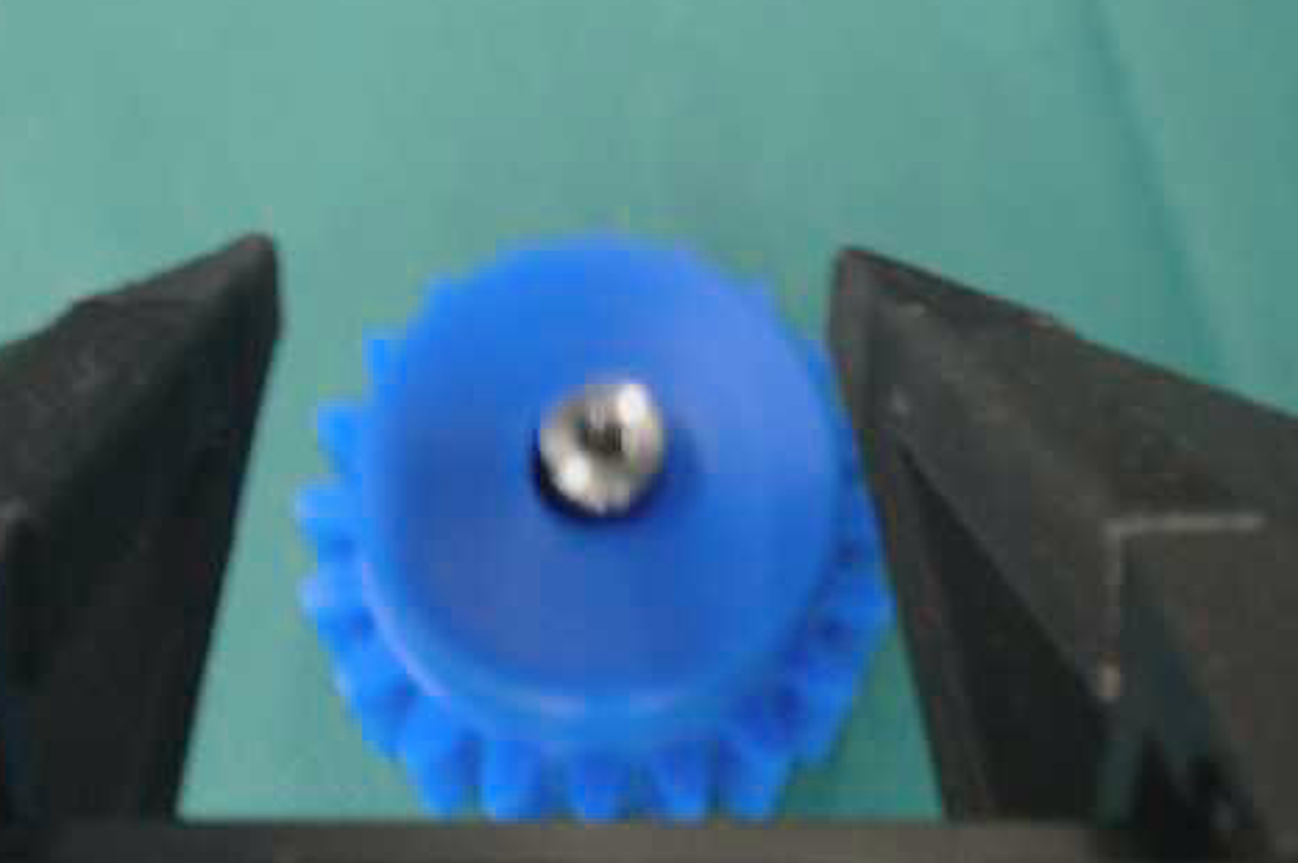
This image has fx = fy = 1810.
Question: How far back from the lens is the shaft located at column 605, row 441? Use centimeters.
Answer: Its depth is about 18.0 centimeters.

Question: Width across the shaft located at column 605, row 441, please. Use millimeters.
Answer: I'd estimate 12 millimeters.

